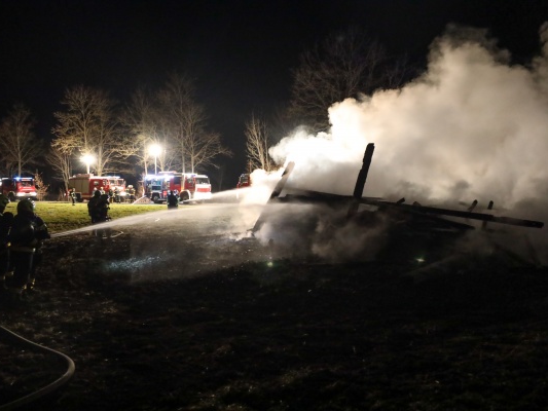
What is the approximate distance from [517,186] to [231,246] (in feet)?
25.2

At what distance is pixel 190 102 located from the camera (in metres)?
51.2

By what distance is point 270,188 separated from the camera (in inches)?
615

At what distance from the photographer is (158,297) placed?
333 inches

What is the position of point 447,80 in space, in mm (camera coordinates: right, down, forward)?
(4760, -3422, 12168)

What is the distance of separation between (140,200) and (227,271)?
113 ft

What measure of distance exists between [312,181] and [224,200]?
90.0ft

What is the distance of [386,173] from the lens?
12.0 metres

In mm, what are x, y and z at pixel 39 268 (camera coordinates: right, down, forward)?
(-5517, 1489, 10712)

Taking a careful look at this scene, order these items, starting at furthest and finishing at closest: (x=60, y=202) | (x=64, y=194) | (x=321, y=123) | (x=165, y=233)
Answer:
(x=64, y=194) > (x=60, y=202) > (x=321, y=123) > (x=165, y=233)

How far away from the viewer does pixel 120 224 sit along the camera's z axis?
19.0 meters

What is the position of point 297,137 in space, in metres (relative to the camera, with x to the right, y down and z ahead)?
(0.74, -2.13, 13.99)

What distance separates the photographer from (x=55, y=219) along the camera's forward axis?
21389 millimetres

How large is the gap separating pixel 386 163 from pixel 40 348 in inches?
359

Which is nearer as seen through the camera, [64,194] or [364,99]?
[364,99]

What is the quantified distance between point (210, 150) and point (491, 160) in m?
43.2

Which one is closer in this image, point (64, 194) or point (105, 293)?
point (105, 293)

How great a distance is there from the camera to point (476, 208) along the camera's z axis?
11.1 meters

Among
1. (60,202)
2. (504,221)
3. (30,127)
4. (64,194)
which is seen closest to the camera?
(504,221)

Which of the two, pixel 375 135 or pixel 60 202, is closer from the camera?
pixel 375 135

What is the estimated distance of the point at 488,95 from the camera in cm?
1184

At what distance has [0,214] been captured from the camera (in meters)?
10.00

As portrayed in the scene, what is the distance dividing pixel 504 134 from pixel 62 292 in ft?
36.6
